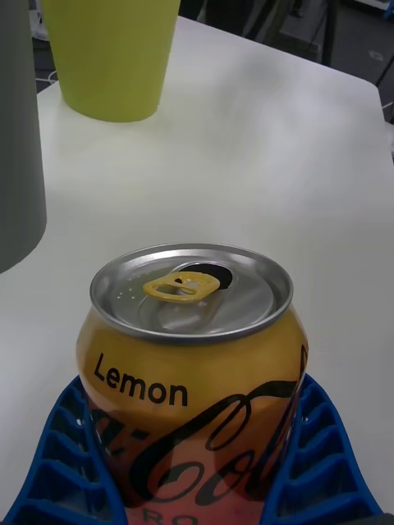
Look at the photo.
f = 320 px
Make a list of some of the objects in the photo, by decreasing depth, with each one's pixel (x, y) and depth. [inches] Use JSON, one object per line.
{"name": "lime green cup", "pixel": [111, 57], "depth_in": 16.7}
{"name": "gray cup", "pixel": [22, 197], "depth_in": 11.0}

